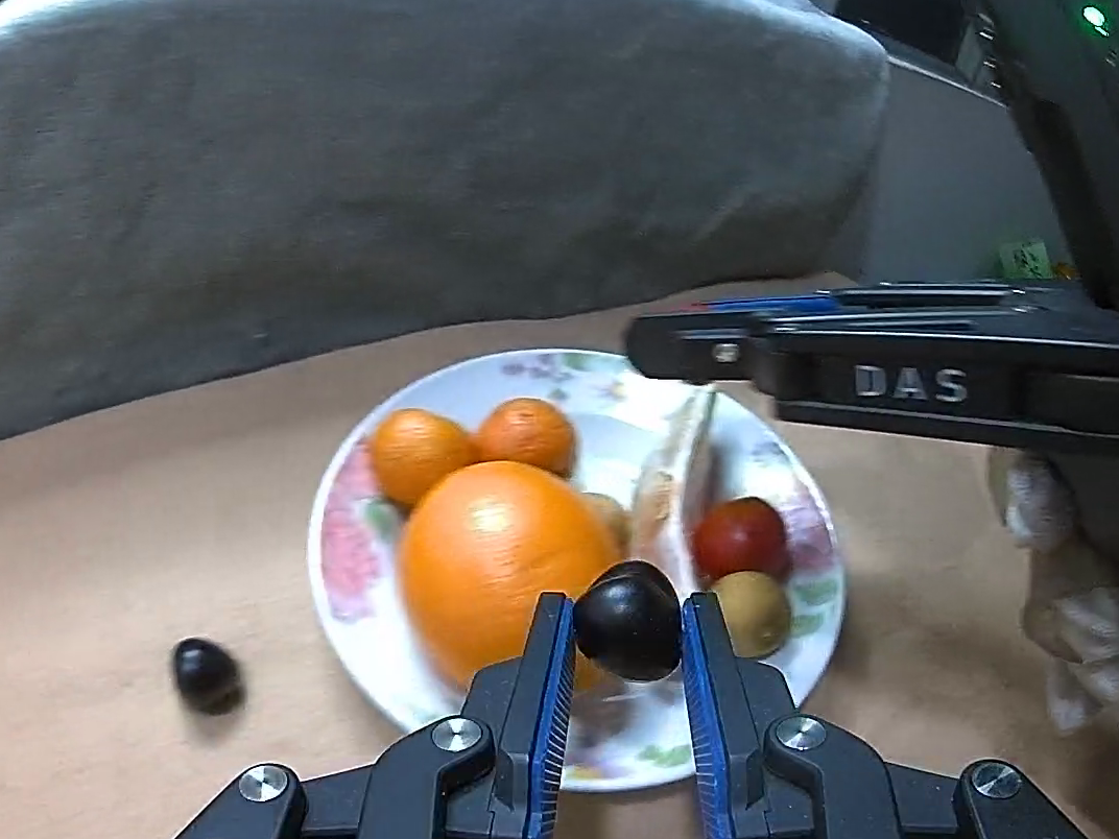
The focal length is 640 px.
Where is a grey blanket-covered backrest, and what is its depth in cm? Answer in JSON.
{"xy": [127, 185], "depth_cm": 17.6}
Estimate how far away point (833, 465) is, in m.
0.295
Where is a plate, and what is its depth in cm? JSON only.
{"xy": [626, 740], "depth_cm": 16.6}
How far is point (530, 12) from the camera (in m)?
0.222
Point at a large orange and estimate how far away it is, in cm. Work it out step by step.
Position in the image: (504, 533)
Endpoints: (415, 628), (567, 484)
Size in the image = √((567 - 415)² + (628 - 484)²) = 209 px
Real size ≈ 5.7 cm
Depth = focal length × real size / size in the image = 640 × 5.7 / 209 = 17.5 cm
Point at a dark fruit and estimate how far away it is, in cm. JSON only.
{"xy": [203, 669], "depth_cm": 15.0}
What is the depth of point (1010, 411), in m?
0.091
